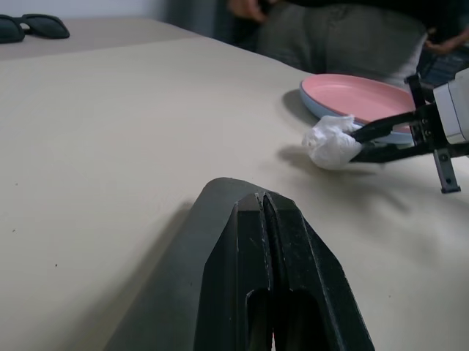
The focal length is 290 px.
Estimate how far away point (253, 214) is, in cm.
7.5
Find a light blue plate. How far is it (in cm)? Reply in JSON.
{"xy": [316, 107], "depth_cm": 36.8}
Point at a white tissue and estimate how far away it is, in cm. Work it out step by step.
Location: (331, 148)
Opposite edges: (312, 160), (353, 123)
Span in pixels = sqrt((353 - 312)**2 + (160 - 123)**2) = 55 px
True span ~ 5.3 cm
Depth = focal length * true span / span in pixels = 290 * 5.3 / 55 = 27.9 cm
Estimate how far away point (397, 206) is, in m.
0.257
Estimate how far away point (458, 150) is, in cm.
22.5
